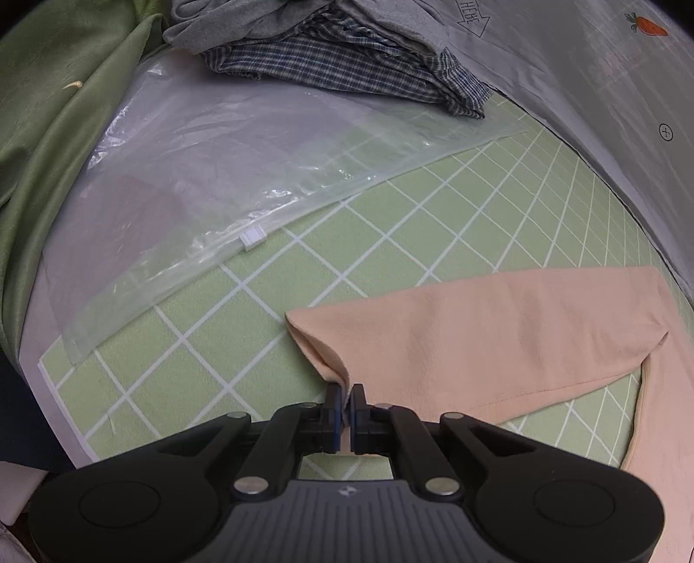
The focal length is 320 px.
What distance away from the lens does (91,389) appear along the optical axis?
136 mm

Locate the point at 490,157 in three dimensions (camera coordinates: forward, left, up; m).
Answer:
(0.289, -0.153, 0.168)

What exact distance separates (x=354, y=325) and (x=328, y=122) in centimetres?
19.1

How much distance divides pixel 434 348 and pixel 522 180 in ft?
0.786

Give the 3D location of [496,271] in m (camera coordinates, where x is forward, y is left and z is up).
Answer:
(0.223, -0.113, 0.034)

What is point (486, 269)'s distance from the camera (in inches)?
8.70

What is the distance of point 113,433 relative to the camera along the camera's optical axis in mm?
131

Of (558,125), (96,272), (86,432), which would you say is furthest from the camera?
(558,125)

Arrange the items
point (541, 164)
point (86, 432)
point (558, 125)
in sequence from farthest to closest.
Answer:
1. point (558, 125)
2. point (541, 164)
3. point (86, 432)

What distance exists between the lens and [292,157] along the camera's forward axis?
224 mm

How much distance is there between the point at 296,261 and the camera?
0.191 m

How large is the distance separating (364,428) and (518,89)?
57.0cm

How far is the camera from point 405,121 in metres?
0.272

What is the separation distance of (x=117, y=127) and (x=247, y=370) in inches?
9.84

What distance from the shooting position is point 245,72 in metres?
0.256

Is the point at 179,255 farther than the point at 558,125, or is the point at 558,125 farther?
the point at 558,125

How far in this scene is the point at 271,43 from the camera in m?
0.236

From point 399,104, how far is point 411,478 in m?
0.351

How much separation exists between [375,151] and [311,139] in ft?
0.175

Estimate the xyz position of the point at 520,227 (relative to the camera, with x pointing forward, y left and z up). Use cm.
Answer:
(25.2, -15.6, 8.0)

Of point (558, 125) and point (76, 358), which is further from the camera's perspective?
point (558, 125)

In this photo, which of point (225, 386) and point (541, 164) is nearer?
point (225, 386)

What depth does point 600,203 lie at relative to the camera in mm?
331
